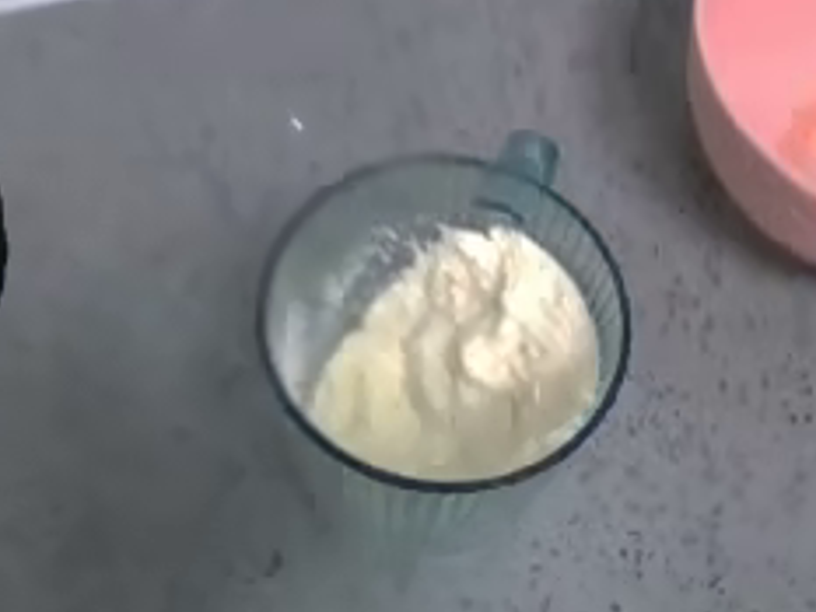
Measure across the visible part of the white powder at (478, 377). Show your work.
Actual span ≈ 5.8 cm
Endpoints: (379, 298), (560, 442)
Span in pixels = √((560 − 379)² + (442 − 298)²) = 231 px
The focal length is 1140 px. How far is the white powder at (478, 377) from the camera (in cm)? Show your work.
Distance = focal length × actual span / span in pixels = 1140 × 5.8 / 231 = 28.6 cm
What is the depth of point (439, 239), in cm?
28.5
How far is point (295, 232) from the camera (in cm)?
27.5
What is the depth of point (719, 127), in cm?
33.2
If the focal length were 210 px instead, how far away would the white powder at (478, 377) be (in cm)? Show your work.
Distance = focal length × actual span / span in pixels = 210 × 5.8 / 231 = 5.3 cm
